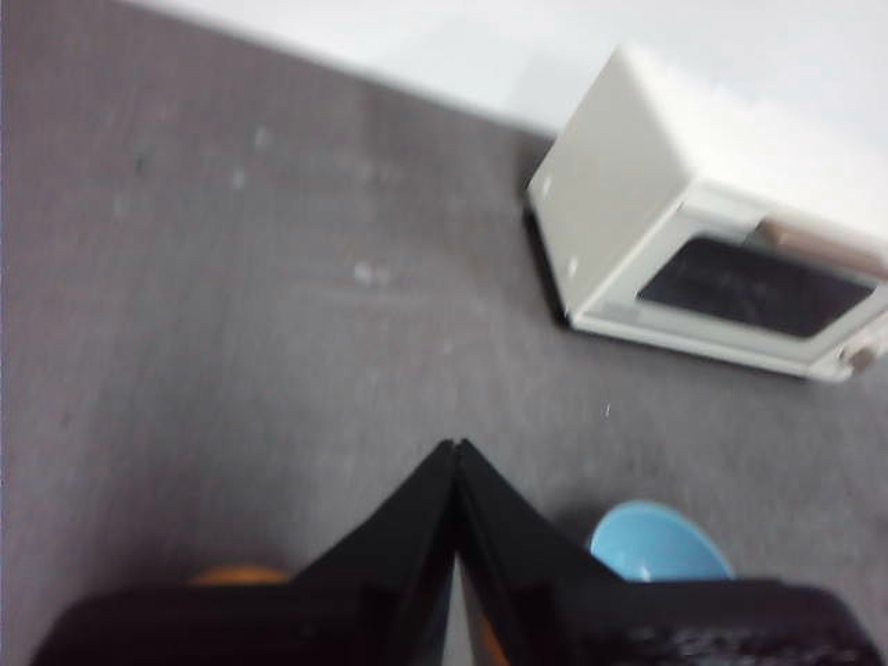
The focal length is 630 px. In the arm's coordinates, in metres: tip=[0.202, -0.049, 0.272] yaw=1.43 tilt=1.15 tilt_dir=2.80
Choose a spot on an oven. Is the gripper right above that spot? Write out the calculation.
Oven: at (708, 236)
Spot straight below the gripper: below the image
Offset right in the image ≈ 0.262 m
Offset up in the image ≈ 0.332 m
Image right, in the arm's axes = (cos(yaw), sin(yaw)) = (cos(1.43), sin(1.43)) = (0.140, 0.990)
Image up, in the arm's axes = (-sin(yaw), cos(yaw)) = (-0.990, 0.140)
Move = offset right × image right + offset up × image up = 0.262 × (0.140, 0.990) + 0.332 × (-0.990, 0.140) = (-0.292, 0.306) m
Goal = tip + move = (0.202, -0.049) + (-0.292, 0.306) = (-0.090, 0.257) m
Distance to move = √((-0.292)² + 0.306²) = 0.423 m
Lined up (within 0.02 m)? 0.423 ≥ 0.02, so no
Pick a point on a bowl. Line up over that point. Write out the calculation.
Bowl: at (659, 545)
Spot straight below the gripper: below the image
Offset right in the image ≈ 0.256 m
Offset up in the image ≈ 0.130 m
Image right, in the arm's axes = (cos(yaw), sin(yaw)) = (cos(1.43), sin(1.43)) = (0.140, 0.990)
Image up, in the arm's axes = (-sin(yaw), cos(yaw)) = (-0.990, 0.140)
Move = offset right × image right + offset up × image up = 0.256 × (0.140, 0.990) + 0.130 × (-0.990, 0.140) = (-0.093, 0.272) m
Goal = tip + move = (0.202, -0.049) + (-0.093, 0.272) = (0.109, 0.223) m
Distance to move = √((-0.093)² + 0.272²) = 0.287 m
Lined up to begin with (within 0.02 m)? 0.287 ≥ 0.02, so no
